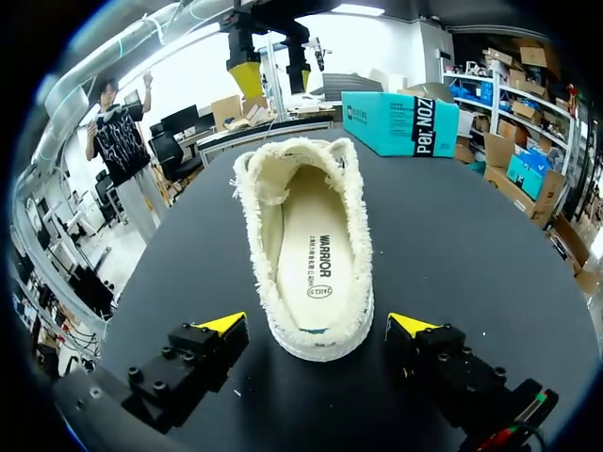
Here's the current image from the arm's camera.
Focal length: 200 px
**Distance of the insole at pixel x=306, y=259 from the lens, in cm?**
16

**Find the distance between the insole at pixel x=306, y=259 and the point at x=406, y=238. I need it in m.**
0.12

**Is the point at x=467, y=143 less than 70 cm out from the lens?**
Nope.

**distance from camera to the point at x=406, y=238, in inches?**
8

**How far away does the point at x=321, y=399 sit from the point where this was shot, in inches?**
4

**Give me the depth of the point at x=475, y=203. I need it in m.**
0.24

